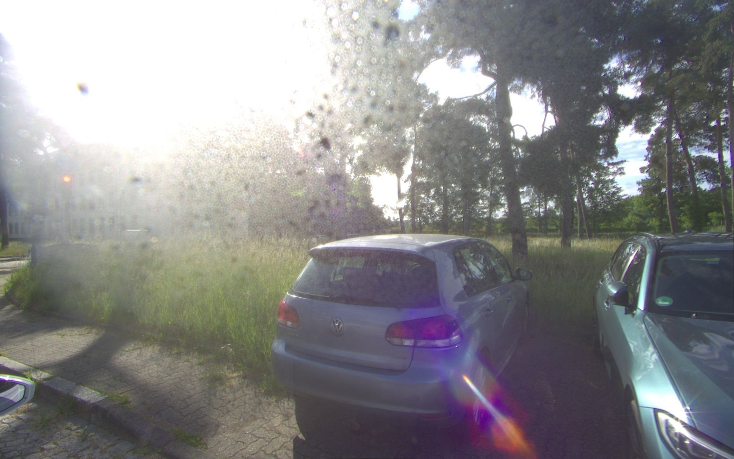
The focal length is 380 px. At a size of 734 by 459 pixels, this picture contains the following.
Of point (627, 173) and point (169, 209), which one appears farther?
point (169, 209)

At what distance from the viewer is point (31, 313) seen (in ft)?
23.0

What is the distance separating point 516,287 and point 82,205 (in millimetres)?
73442

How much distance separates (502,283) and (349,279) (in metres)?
1.77

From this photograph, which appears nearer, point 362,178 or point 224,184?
point 362,178

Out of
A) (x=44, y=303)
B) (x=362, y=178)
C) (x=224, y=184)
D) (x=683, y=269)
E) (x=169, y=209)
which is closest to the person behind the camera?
(x=683, y=269)

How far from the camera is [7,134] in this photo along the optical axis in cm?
2548

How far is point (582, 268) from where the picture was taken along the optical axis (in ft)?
35.8

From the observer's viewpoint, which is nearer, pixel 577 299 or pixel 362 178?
pixel 577 299

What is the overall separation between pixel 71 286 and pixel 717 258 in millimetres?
10002

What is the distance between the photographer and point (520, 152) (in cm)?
1052

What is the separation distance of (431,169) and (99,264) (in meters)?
48.7

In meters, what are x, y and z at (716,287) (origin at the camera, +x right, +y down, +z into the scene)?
(3.52, 0.50, 3.78)

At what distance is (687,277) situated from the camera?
3.20 m

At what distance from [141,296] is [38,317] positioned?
2346 millimetres

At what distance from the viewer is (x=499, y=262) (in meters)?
4.13

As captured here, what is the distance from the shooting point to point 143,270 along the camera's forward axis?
257 inches

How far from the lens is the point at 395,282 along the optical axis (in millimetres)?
3069

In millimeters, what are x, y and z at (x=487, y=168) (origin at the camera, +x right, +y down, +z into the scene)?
(14822, -8105, 46306)

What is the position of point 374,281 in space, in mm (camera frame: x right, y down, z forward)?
(57, 340, 2951)

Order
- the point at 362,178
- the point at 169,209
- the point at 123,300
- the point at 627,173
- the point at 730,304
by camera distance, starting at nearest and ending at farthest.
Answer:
the point at 730,304 → the point at 123,300 → the point at 362,178 → the point at 627,173 → the point at 169,209

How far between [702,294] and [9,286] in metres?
14.4

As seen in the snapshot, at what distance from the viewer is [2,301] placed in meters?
8.29
